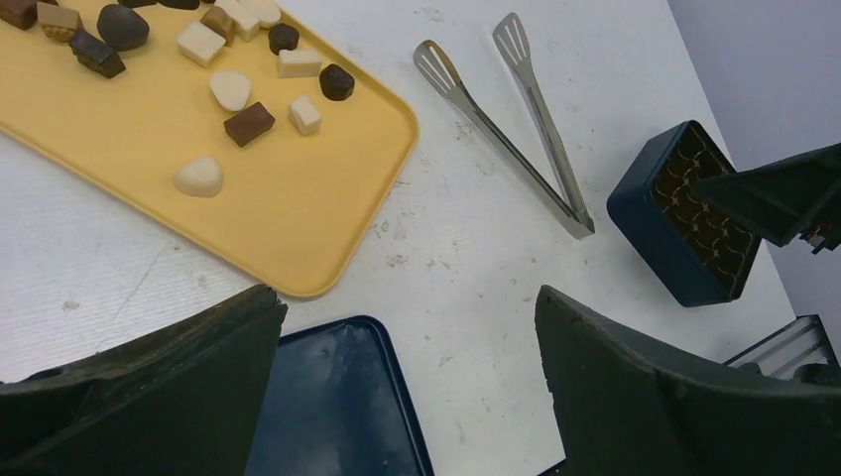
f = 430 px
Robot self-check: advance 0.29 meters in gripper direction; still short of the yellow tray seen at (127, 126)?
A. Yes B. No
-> B. No
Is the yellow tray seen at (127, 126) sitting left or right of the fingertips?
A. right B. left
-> B. left
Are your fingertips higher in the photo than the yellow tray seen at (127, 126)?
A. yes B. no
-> B. no
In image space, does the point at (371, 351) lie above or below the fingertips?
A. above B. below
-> B. below
